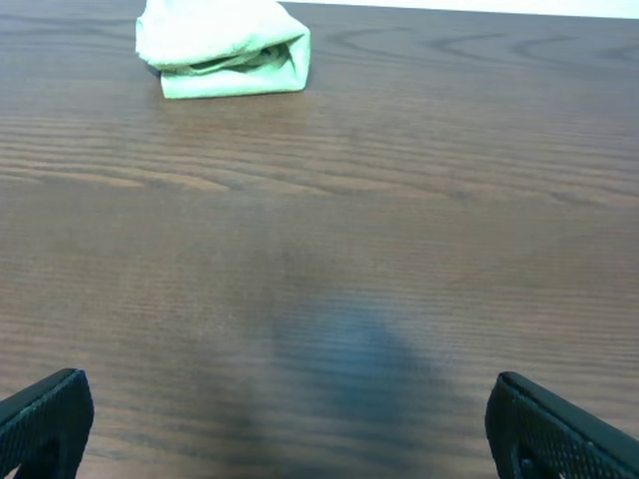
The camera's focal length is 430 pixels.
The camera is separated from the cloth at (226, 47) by 360 mm.
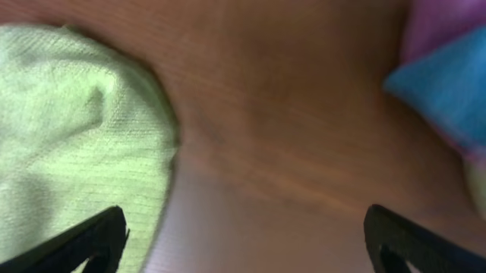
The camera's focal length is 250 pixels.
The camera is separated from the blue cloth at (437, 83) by 204 mm.
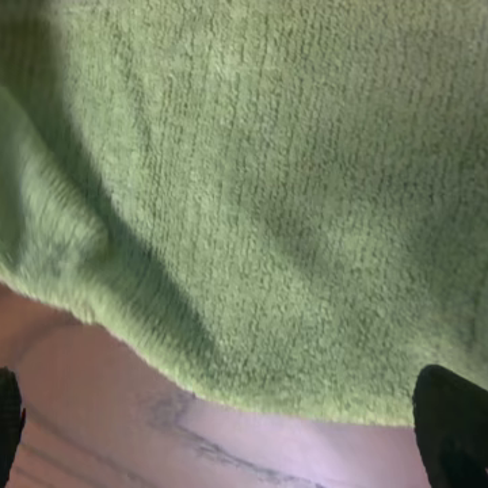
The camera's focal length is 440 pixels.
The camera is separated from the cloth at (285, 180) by 148 mm.
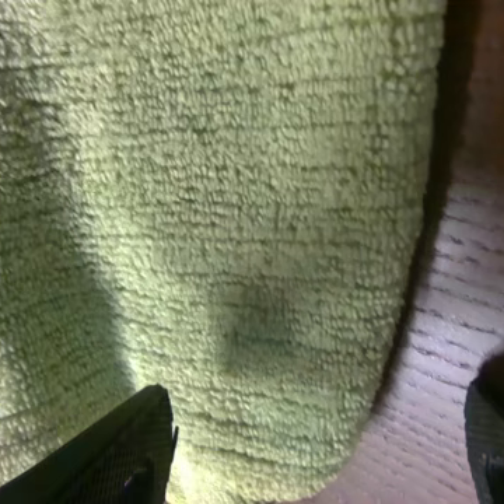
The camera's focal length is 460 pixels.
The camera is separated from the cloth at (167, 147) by 93 mm.
